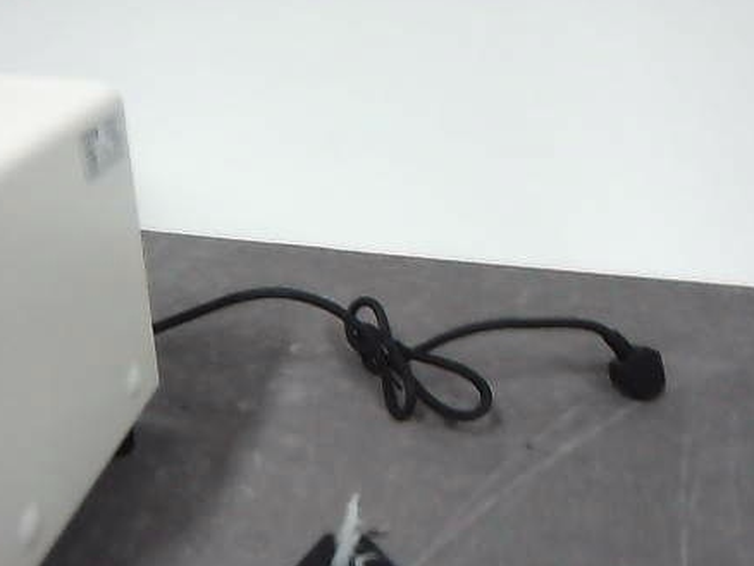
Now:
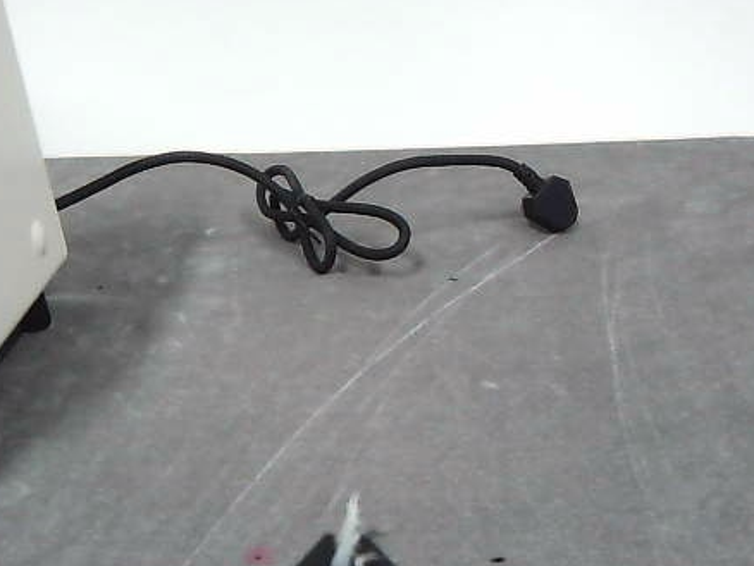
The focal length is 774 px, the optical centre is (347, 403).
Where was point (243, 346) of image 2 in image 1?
[313, 504]
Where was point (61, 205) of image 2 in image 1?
[157, 330]
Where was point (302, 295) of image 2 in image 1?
[377, 444]
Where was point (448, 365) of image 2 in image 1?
[513, 561]
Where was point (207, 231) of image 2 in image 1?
[291, 347]
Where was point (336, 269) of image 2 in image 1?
[414, 416]
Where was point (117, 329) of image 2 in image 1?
[195, 464]
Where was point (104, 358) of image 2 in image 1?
[179, 500]
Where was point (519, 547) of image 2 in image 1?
out of view
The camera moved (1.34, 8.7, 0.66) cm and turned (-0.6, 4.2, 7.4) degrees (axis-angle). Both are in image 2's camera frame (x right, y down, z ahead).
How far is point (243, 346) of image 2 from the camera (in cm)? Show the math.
Same point in image 1: (313, 504)
Lens distortion: small
With the camera's turn undone = (313, 504) rotated by (0.6, -4.2, -7.4) degrees = (269, 504)
Shift in y = 504 - 346 = 158 px
Pixels from centre = 504 - 403 = 101 px
Depth = (focal length * move down - pixels from centre * move ahead) / shift = (774 * 8.7 - 101 * 0.66) / 158 = (6733.8 - 66.66) / 158 = 6667.14 / 158 = 42.2 cm
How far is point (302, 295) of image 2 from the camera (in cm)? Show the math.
Same point in image 1: (377, 444)
Lens distortion: small
With the camera's turn undone = (377, 444) rotated by (0.6, -4.2, -7.4) degrees = (325, 435)
Shift in y = 435 - 295 = 140 px
Pixels from centre = 435 - 403 = 32 px
Depth = (focal length * move down - pixels from centre * move ahead) / shift = (774 * 8.7 - 32 * 0.66) / 140 = (6733.8 - 21.12) / 140 = 6712.68 / 140 = 47.9 cm
